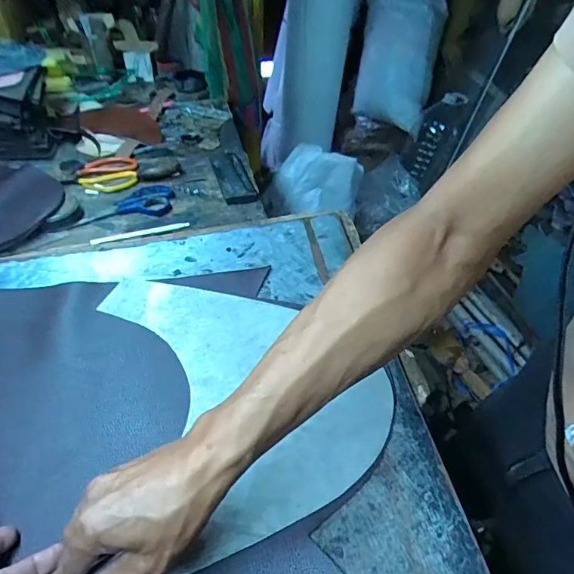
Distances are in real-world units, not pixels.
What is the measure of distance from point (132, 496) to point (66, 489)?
147 mm

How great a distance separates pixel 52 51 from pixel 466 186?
106.6 cm

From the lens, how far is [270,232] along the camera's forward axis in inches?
24.00

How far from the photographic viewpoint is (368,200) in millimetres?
1748

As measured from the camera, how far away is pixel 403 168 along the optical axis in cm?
176.8

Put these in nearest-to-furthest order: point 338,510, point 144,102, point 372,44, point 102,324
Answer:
point 338,510 → point 102,324 → point 144,102 → point 372,44

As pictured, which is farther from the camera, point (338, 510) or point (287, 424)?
point (338, 510)

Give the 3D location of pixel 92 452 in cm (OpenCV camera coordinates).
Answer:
(-18.1, 15.3, 40.3)

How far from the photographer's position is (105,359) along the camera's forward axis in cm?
47.4

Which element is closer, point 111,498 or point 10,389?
point 111,498

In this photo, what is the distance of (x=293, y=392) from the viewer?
0.974 ft

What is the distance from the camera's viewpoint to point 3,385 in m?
0.458

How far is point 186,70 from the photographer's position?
3.589 feet

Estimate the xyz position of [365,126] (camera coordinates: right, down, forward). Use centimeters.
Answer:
(35.2, -71.6, 193.4)

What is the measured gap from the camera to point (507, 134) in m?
0.270

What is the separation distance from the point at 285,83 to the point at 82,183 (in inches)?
60.49

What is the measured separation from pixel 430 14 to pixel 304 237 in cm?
160.7

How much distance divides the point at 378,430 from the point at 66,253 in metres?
0.462

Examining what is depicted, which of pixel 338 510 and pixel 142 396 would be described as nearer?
pixel 338 510

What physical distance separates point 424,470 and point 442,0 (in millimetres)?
1891

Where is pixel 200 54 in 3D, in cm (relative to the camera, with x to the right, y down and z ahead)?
(-22.4, -60.1, 112.2)

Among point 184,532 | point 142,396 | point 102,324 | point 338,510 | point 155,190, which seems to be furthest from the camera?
point 155,190

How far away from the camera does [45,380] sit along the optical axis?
18.11 inches
